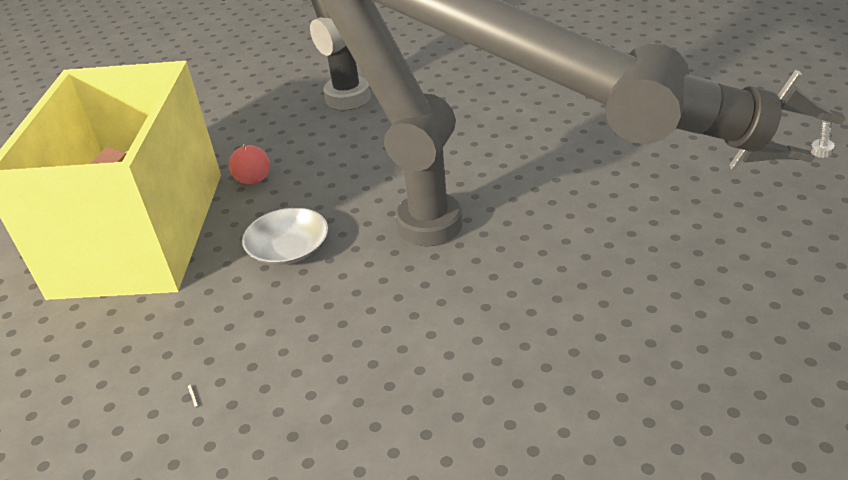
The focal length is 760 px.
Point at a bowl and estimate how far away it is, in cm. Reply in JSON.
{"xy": [285, 236], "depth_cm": 118.9}
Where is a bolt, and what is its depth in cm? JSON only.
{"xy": [823, 143], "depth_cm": 87.4}
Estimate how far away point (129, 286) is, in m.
1.109
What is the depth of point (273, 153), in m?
1.389
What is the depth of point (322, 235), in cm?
116.0
